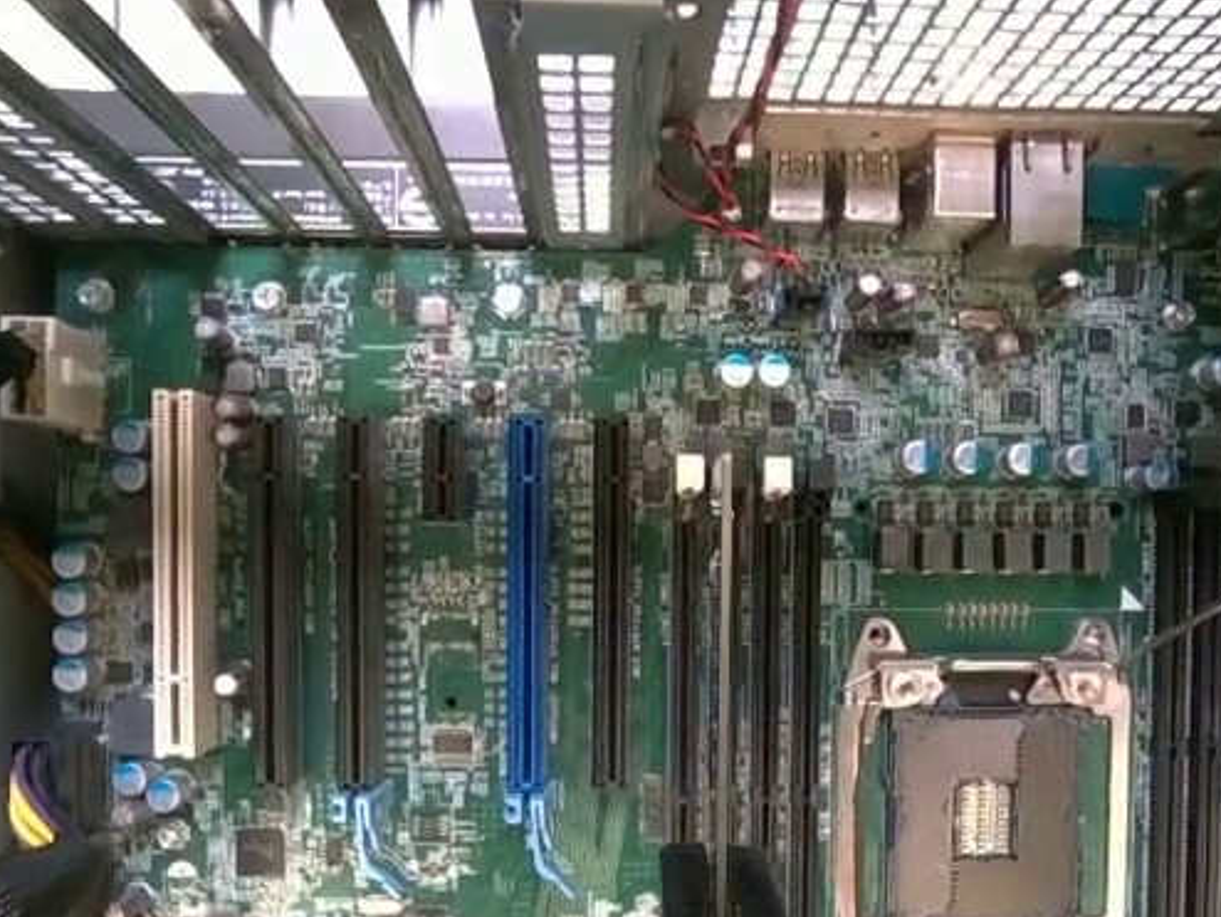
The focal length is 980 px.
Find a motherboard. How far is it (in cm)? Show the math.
Pixel: (490, 577)
Edges: (55, 672), (1198, 580)
Span in pixels = sqrt((1198 - 55)**2 + (672 - 580)**2) = 1147 px
Real span ~ 28.2 cm
Distance = focal length * real span / span in pixels = 980 * 28.2 / 1147 = 24.1 cm
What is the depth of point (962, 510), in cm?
24.5
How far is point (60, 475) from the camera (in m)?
0.235
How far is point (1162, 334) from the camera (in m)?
0.247
